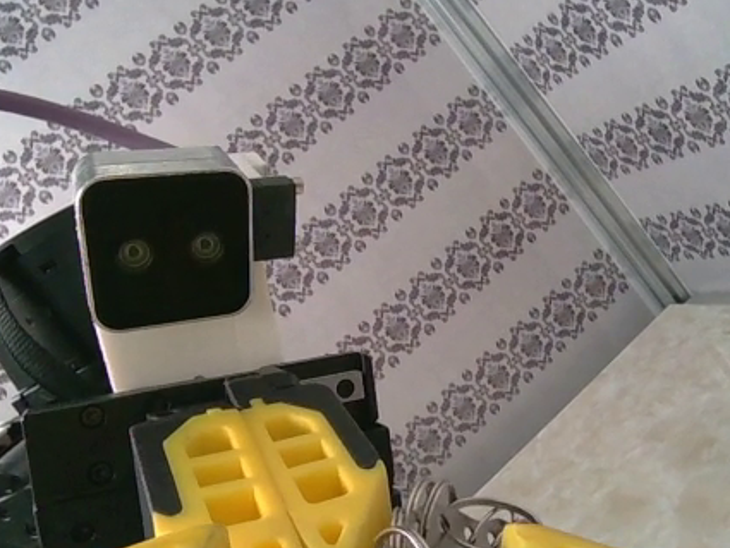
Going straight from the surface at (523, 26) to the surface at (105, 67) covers 48cm.
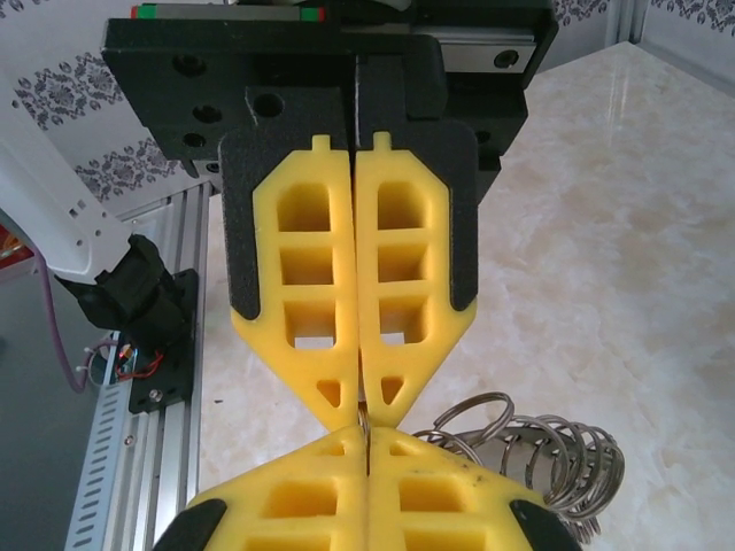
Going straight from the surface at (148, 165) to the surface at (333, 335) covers 72cm.
